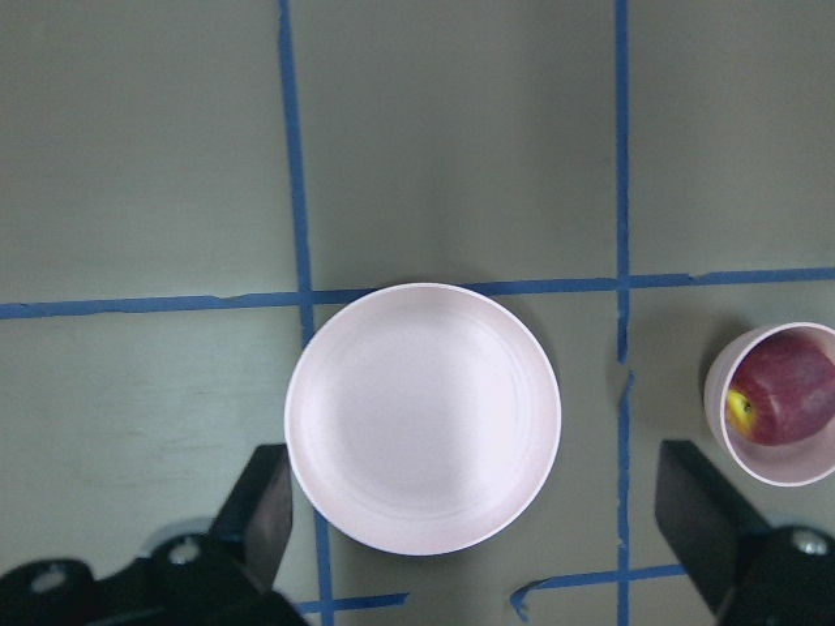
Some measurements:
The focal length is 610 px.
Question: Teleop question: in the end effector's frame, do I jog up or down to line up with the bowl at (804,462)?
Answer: Down

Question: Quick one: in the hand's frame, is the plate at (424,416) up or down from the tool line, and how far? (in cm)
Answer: Down by 9.9 cm

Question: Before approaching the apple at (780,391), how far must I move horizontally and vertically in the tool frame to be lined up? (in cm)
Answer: Right by 23.5 cm and down by 7.6 cm

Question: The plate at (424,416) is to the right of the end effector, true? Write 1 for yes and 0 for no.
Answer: 0

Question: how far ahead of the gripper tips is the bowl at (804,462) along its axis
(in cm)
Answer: 28.9 cm

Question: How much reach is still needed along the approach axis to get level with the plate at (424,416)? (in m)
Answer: 0.279 m

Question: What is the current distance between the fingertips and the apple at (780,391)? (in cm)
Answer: 36.9 cm

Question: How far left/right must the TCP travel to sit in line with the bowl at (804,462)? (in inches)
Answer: Right by 10.6 in

